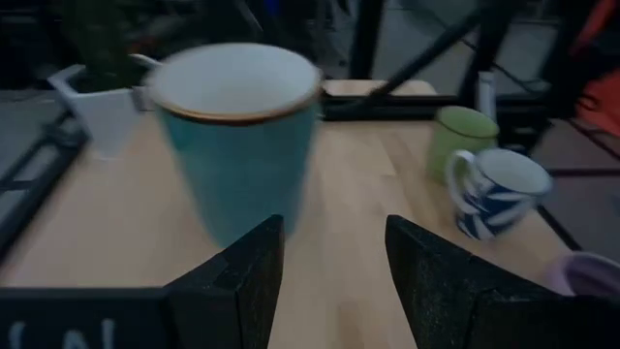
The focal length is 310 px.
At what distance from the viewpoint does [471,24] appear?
0.539 m

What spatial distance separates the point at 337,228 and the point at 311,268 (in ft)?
0.239

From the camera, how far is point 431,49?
564mm

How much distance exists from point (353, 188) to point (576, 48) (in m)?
0.548

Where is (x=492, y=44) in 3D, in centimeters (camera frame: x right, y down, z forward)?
(32.7, -24.1, 56.3)

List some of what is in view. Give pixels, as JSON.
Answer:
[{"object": "teal-blue mug", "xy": [240, 137]}]

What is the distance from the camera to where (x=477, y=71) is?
0.599 metres

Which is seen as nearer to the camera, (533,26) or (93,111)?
(93,111)

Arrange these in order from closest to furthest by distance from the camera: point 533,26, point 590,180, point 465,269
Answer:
point 465,269 → point 590,180 → point 533,26

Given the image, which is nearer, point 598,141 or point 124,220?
point 124,220

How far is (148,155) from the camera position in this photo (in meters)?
0.517

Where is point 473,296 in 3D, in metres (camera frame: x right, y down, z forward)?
(0.031, 0.023, 0.060)

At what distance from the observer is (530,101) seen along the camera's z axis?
707mm

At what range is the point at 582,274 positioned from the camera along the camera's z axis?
0.991 ft

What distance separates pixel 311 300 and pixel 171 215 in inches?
8.73

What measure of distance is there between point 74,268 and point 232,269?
397 millimetres

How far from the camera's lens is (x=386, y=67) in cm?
253.6

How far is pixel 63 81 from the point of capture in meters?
0.421
